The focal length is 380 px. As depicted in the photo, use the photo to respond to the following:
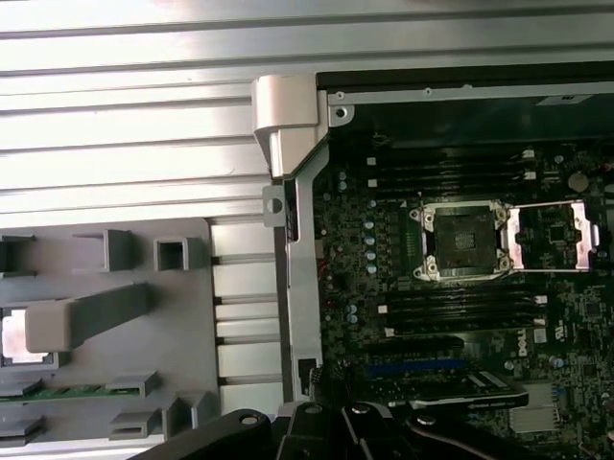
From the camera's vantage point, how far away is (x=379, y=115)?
24.6cm

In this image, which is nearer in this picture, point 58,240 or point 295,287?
point 295,287

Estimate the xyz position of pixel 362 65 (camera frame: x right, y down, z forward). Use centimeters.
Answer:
(5.7, -17.1, 38.2)

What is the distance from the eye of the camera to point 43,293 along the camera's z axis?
367mm

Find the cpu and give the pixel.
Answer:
(17, 337)

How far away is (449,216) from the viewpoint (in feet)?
1.18

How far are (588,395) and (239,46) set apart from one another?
48.3 centimetres

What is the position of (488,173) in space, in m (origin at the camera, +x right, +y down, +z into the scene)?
(0.175, -0.059, 0.361)

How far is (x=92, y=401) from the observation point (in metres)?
0.36

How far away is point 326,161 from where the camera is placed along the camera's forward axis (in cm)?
22.6

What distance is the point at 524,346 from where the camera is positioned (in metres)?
0.36

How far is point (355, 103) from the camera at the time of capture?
0.21 meters

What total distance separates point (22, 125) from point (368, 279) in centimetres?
37.7

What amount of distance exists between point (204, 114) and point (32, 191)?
0.19 metres

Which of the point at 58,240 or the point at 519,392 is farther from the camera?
the point at 58,240

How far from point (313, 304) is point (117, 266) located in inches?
8.82

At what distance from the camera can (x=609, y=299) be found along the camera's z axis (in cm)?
36.2

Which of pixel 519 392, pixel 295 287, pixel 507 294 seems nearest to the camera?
pixel 295 287
